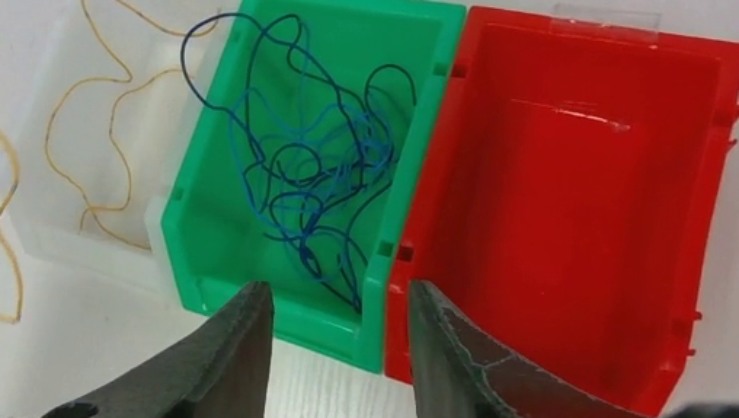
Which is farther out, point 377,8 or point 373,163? point 373,163
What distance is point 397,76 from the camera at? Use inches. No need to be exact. approx. 14in
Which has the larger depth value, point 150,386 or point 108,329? point 108,329
